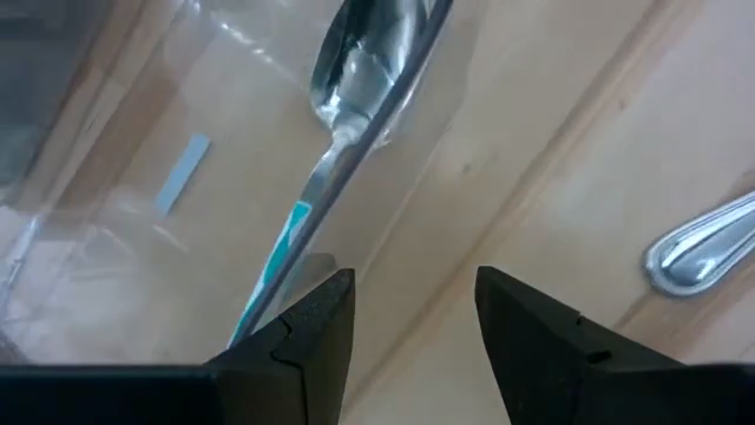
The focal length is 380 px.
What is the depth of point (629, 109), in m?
0.132
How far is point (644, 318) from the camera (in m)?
0.130
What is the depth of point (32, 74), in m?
0.168
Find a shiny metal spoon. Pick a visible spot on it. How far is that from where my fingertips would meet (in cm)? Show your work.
Where the fingertips would meet: pixel (416, 283), depth ≈ 11.0 cm
Shiny metal spoon: pixel (693, 255), depth ≈ 12.6 cm
Forward = object depth − fingertip depth = 12.6 − 11.0 = 1.6 cm
Right of the fingertips ≈ 9.4 cm
Down from the fingertips ≈ -0.6 cm
Straight-line distance = √(forward² + right² + down²) = √(1.6² + 9.4² + (-0.6)²) = 9.6 cm
